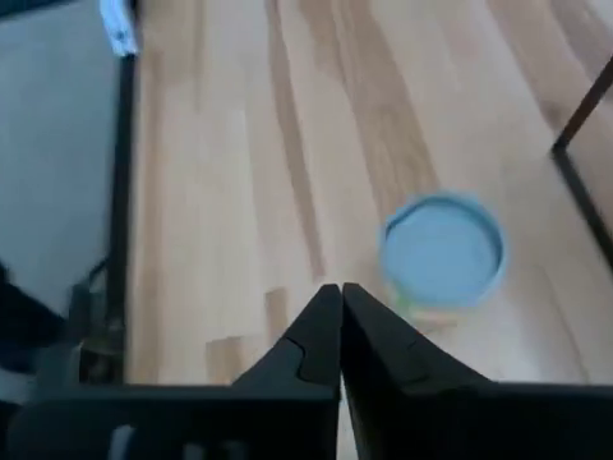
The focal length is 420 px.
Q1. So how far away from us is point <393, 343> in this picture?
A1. about 2.8 in

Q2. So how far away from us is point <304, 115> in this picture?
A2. about 13.0 in

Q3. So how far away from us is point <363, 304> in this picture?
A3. about 3.5 in

